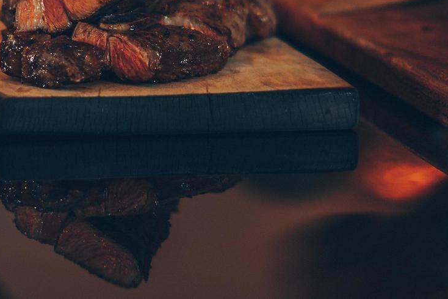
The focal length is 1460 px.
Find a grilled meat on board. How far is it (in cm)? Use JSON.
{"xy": [126, 17], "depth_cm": 72.3}
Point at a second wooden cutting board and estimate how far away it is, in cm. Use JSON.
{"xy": [146, 106], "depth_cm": 67.7}
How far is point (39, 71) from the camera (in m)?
0.680
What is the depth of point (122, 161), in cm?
65.2
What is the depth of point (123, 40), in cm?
68.7
